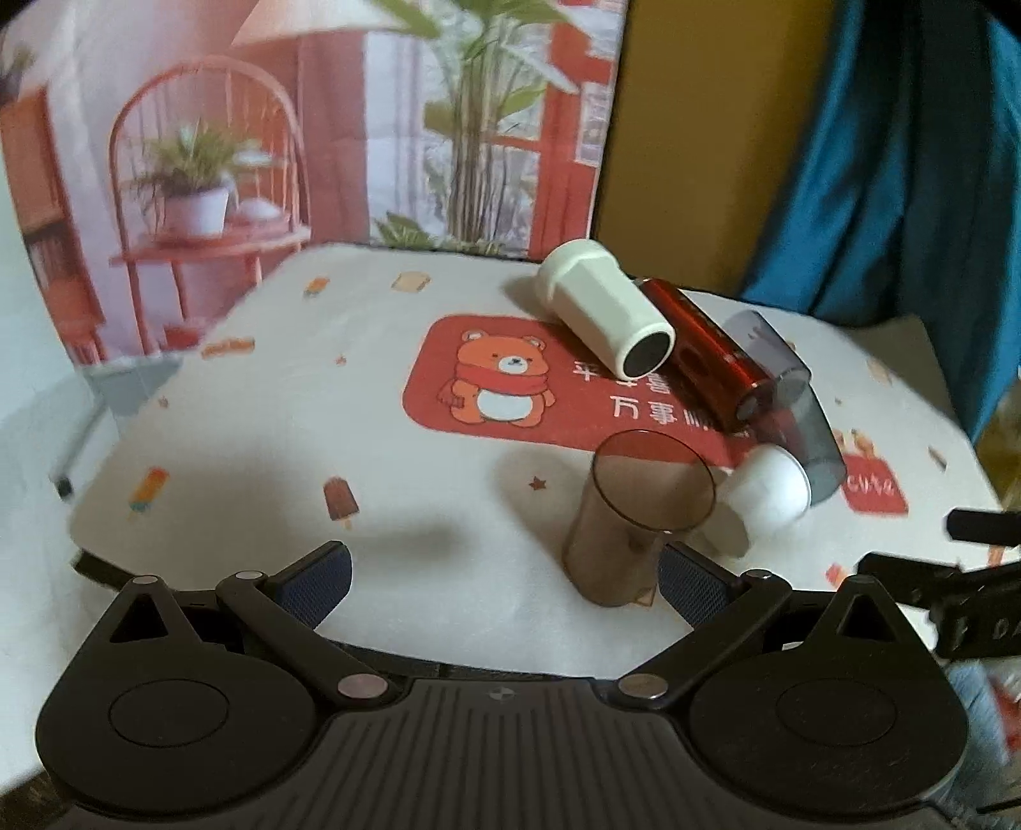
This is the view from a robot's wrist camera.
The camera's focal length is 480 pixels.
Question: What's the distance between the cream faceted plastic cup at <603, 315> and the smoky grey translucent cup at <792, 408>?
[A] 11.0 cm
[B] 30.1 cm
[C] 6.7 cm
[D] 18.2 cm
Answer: D

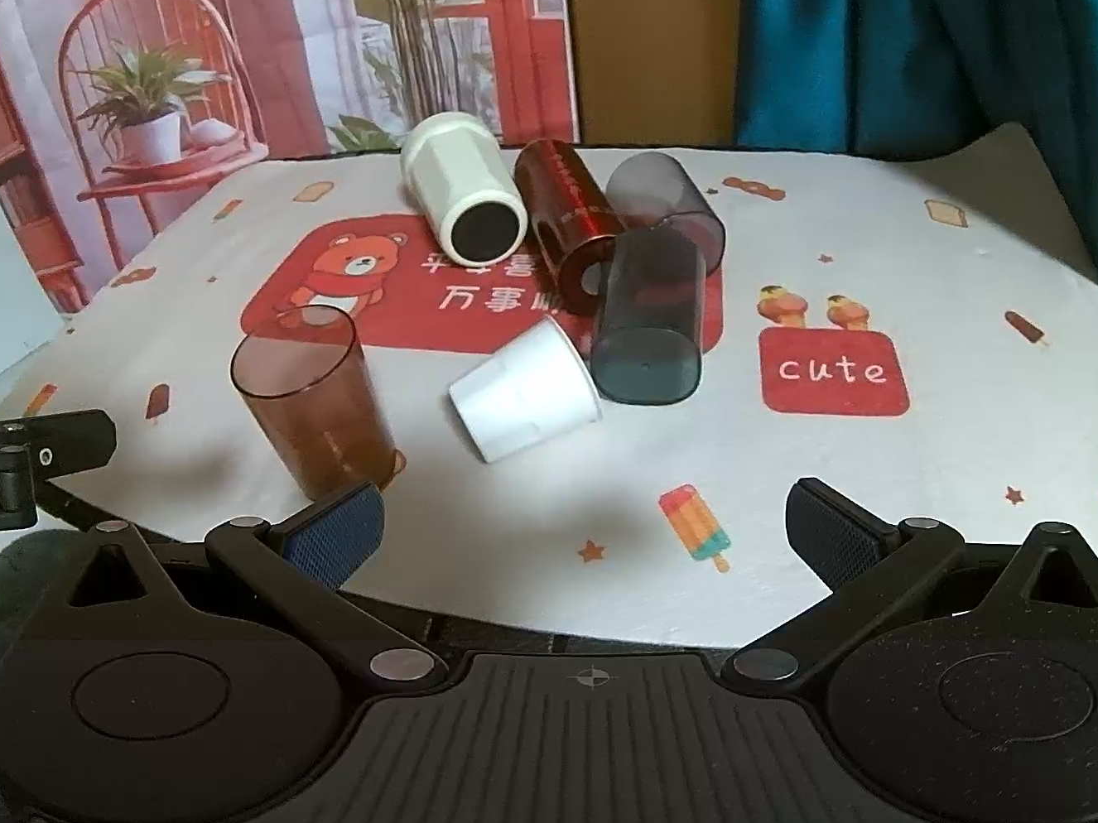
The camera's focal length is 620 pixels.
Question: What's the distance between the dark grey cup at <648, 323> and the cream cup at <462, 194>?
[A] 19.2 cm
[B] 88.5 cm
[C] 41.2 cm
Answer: A

